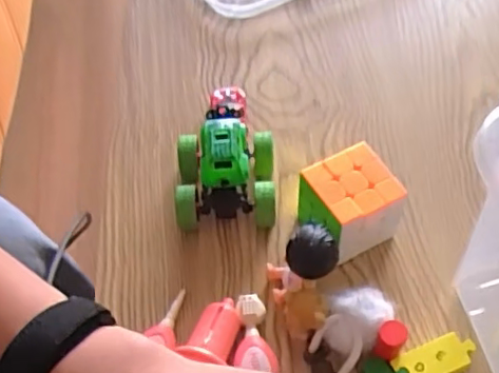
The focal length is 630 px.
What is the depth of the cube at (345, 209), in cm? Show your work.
Edges: (300, 223), (393, 174)
Physical size ≈ 7.9 cm
Apparent size = √((393 − 300)² + (223 − 174)²) = 105 px
Depth = focal length × physical size / apparent size = 630 × 7.9 / 105 = 47.4 cm
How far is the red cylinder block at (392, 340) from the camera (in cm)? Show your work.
Edges: (400, 321), (380, 358)
Physical size ≈ 2.8 cm
Apparent size = √((400 − 380)² + (358 − 321)²) = 42 px
Depth = focal length × physical size / apparent size = 630 × 2.8 / 42 = 42.0 cm
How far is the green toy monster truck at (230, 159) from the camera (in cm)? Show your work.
Edges: (225, 87), (225, 219)
Physical size ≈ 10.2 cm
Apparent size = 219 − 87 = 132 px
Depth = focal length × physical size / apparent size = 630 × 10.2 / 132 = 48.7 cm
